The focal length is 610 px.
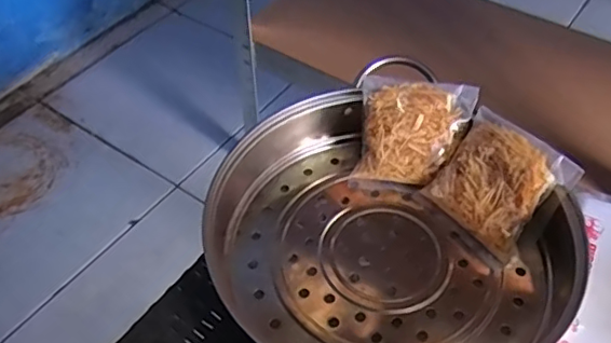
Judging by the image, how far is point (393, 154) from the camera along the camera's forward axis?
1.655 feet

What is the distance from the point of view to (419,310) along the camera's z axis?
444 millimetres

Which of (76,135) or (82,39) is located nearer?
(76,135)

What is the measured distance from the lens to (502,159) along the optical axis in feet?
1.53

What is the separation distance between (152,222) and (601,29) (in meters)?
1.12

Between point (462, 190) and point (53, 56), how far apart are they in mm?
1093

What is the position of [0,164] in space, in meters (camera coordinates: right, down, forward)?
(-0.566, -0.013, 1.128)

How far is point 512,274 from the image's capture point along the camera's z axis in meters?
0.46

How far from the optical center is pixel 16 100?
1.22 meters

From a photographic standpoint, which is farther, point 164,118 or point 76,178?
point 164,118

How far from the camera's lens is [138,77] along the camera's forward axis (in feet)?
4.34

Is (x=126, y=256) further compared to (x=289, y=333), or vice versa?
(x=126, y=256)

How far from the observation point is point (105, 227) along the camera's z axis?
102.8cm

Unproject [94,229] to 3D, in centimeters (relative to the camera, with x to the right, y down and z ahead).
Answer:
(-35.6, 9.7, 102.5)

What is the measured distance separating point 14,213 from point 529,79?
872 mm

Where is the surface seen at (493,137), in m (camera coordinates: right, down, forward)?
(0.147, -0.027, 0.476)

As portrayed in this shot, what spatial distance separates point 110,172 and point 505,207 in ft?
2.63

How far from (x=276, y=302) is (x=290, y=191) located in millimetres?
109

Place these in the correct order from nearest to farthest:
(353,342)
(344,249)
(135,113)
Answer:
(353,342)
(344,249)
(135,113)

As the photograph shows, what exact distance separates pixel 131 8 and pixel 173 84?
23.9 cm

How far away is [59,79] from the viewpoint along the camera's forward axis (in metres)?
1.26

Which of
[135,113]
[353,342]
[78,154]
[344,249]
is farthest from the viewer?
[135,113]

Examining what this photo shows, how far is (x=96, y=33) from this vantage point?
136.7cm
